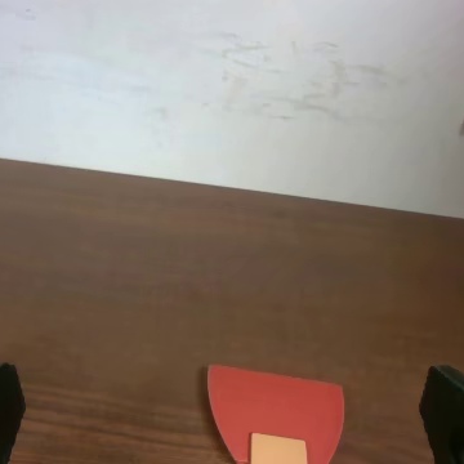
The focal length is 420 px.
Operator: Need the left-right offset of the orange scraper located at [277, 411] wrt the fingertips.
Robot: right by 1.5 inches
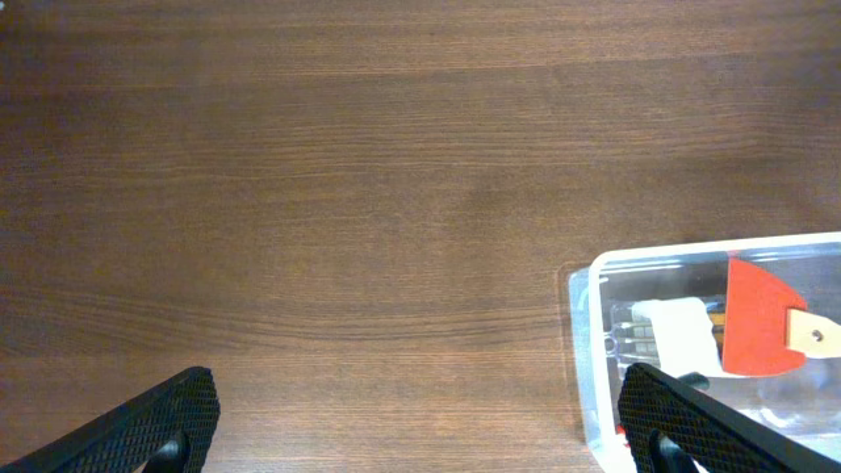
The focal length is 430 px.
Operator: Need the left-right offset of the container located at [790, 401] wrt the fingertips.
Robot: right by 12.9 inches
